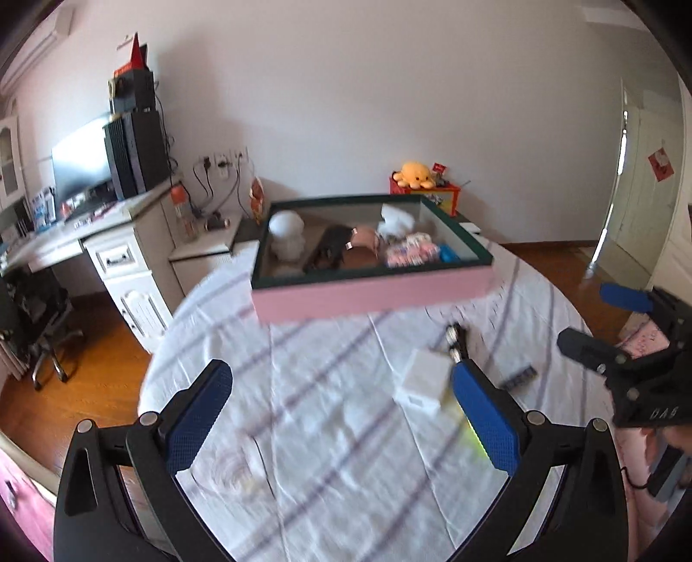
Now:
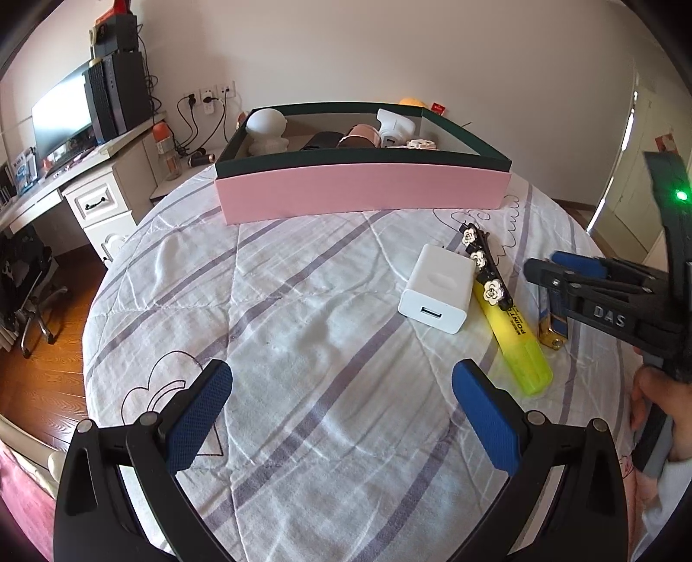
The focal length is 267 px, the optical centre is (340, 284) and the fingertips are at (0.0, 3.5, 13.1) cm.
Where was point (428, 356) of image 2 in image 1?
[413, 433]
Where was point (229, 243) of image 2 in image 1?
[264, 343]
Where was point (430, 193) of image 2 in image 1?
[424, 294]
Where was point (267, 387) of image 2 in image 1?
[304, 454]
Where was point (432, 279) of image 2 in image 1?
[417, 379]
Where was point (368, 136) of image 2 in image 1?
[372, 245]
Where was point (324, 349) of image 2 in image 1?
[341, 429]
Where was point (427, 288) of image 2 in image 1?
[413, 386]
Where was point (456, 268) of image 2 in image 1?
[436, 368]
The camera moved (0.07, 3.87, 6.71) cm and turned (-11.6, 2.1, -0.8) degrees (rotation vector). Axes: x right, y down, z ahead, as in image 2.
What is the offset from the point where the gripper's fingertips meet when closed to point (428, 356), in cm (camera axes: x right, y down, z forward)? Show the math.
Match in image 1: (413, 433)
Lens distortion: too large to triangulate
Depth ≈ 13.6 cm
Right of the camera ≈ 4.8 cm
Down from the camera ≈ 4.0 cm
Offset = (right, down, depth) - fingertips = (4.8, 4.0, 13.6) - (0.0, 3.5, 13.1) = (4.8, 0.5, 0.5) cm
Is that point where the fingertips would close? maybe
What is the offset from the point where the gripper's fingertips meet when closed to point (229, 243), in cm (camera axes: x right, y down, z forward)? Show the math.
Match in image 1: (264, 343)
Lens distortion: too large to triangulate
Depth ≈ 19.7 cm
Right of the camera ≈ -8.7 cm
Down from the camera ≈ -3.2 cm
Offset = (right, down, depth) - fingertips = (-8.7, -3.2, 19.7) - (0.0, 3.5, 13.1) = (-8.7, -6.7, 6.6) cm
Is that point where the fingertips would close? no
